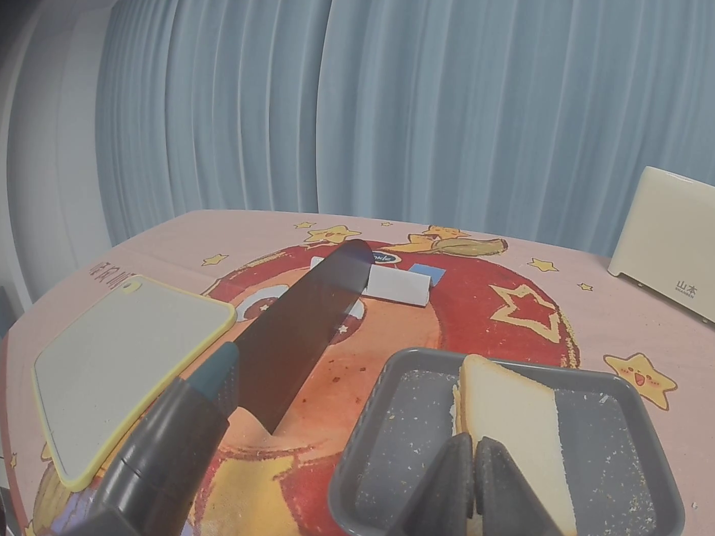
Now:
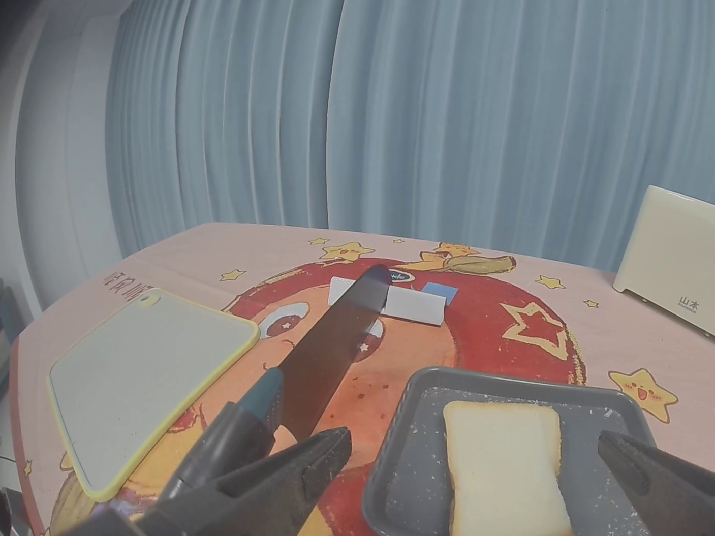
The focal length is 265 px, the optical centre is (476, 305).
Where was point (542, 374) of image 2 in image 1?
[532, 356]
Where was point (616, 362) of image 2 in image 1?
[612, 346]
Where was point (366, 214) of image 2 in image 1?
[356, 199]
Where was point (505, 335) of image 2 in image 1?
[494, 317]
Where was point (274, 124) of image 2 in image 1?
[264, 110]
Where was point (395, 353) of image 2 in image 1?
[375, 334]
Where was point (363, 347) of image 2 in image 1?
[342, 329]
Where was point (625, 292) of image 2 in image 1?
[621, 276]
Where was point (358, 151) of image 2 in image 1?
[348, 136]
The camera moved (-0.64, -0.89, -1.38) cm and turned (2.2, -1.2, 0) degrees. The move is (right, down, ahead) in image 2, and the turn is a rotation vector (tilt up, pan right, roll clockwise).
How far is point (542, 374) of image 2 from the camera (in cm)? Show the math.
Same point in image 1: (532, 356)
Lens distortion: small
With the camera's turn undone = (532, 356) rotated by (-2.2, 1.2, 0) degrees = (538, 367)
Shift in y = 367 - 374 = -7 px, too small to triangulate
Depth by eye ≈ 20.0 cm
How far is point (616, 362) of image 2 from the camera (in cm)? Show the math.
Same point in image 1: (612, 346)
Lens distortion: too large to triangulate
Depth by eye ≈ 22.2 cm
